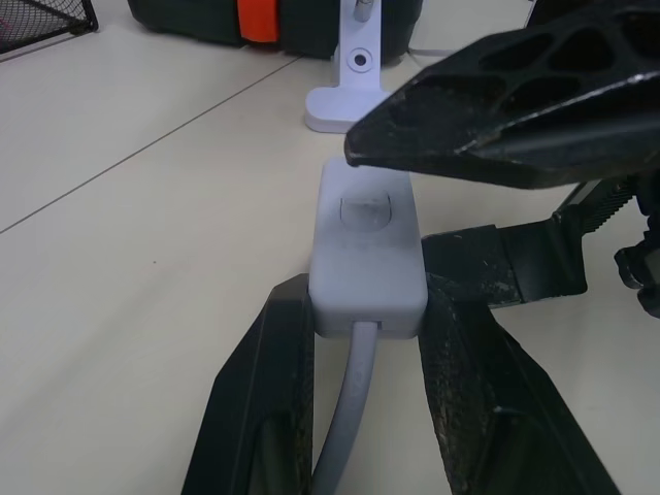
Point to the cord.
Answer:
(344, 423)

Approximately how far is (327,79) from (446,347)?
0.997 ft

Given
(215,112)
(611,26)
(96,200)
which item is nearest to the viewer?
(611,26)

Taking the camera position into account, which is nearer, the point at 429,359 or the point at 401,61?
the point at 429,359

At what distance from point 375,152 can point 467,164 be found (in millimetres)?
16

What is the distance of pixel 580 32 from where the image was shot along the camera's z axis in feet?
0.207

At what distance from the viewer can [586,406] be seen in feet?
0.526

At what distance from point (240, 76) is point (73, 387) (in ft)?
0.841

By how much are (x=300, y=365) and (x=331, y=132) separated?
24.1cm

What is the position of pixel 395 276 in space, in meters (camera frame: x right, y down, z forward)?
(0.013, 0.006, 0.082)

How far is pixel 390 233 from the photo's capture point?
92 millimetres

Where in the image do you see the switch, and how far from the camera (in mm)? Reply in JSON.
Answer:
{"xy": [368, 249], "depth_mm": 88}

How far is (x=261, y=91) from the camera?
313 millimetres

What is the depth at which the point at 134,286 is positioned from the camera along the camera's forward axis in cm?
18.9

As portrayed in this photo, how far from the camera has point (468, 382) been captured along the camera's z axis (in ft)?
0.211

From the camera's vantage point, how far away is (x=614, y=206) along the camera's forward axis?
0.415 feet

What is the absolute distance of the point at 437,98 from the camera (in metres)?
0.069

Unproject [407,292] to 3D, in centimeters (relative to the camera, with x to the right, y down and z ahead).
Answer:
(1.5, 0.8, 8.0)

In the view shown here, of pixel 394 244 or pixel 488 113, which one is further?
pixel 394 244
